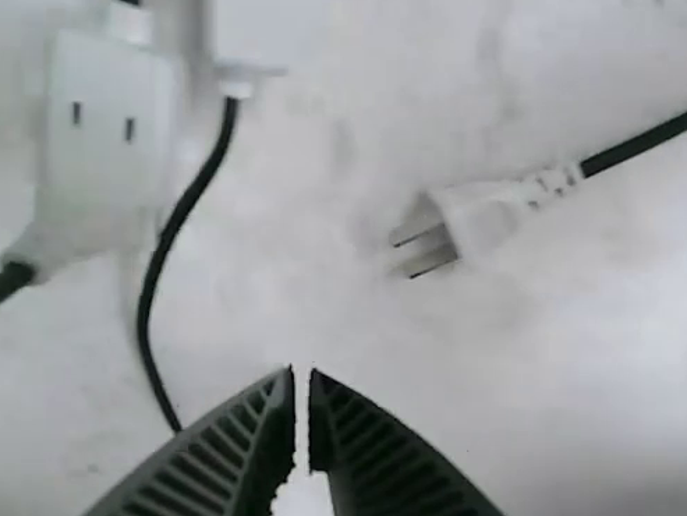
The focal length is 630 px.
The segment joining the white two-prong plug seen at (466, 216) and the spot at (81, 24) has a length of 10.9 cm.
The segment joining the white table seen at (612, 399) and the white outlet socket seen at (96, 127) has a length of 17.6 cm.
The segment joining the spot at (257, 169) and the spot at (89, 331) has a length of 7.7 cm.
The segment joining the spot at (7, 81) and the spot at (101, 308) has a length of 6.9 cm.
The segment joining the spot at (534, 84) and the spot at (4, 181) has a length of 14.1 cm.
